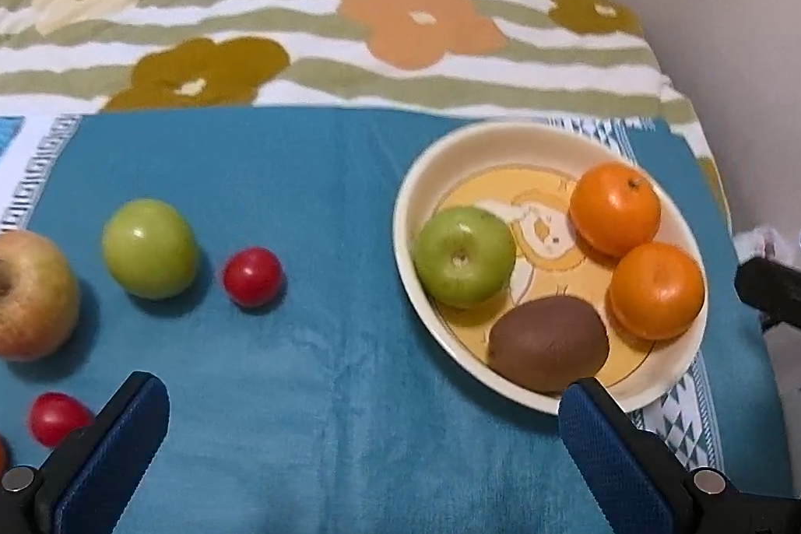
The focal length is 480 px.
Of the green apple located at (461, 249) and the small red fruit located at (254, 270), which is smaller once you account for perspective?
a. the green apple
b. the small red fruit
b. the small red fruit
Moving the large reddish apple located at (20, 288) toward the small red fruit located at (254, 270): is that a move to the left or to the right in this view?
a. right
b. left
a. right
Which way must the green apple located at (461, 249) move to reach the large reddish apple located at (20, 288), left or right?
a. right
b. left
b. left
